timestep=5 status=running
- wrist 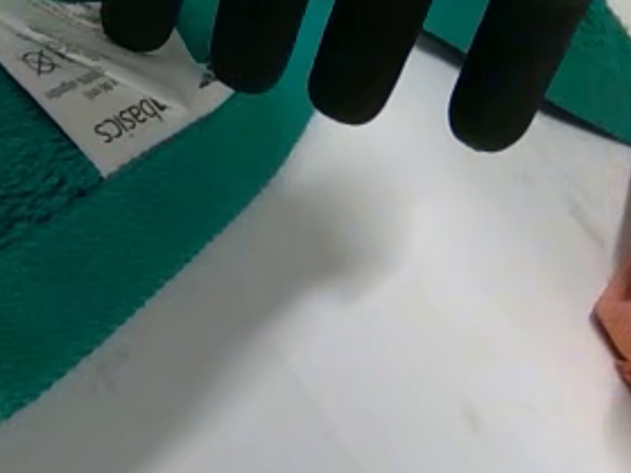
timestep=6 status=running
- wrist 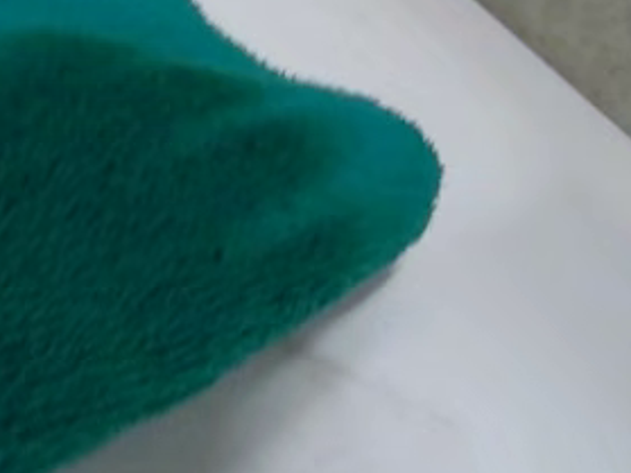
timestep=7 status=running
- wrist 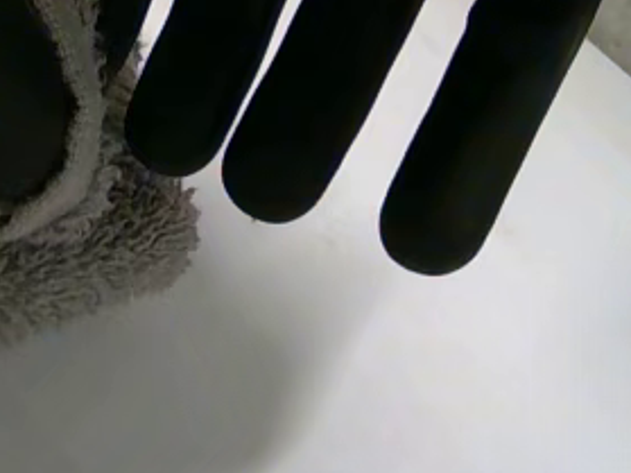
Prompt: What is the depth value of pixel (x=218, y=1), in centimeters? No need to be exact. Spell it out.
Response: Thirteen centimetres

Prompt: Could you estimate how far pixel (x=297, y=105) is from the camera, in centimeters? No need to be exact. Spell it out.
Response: Thirteen centimetres

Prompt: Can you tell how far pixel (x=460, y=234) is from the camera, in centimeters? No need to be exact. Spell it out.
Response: Thirteen centimetres

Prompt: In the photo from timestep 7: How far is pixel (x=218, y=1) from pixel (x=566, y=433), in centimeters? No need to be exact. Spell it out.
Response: Fifteen centimetres

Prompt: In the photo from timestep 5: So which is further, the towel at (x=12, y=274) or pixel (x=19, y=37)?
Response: Pixel (x=19, y=37)

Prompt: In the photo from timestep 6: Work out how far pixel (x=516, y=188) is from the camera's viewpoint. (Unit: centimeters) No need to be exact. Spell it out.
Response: Forty-two centimetres

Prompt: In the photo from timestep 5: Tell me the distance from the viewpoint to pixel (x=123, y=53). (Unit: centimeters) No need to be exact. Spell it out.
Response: Seventeen centimetres

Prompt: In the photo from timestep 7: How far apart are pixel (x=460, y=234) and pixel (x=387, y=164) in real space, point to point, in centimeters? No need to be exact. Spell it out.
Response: Sixteen centimetres

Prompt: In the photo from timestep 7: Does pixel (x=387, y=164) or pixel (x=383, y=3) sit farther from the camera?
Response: Pixel (x=387, y=164)

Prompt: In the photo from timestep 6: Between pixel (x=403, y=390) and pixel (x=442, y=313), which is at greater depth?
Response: Pixel (x=442, y=313)

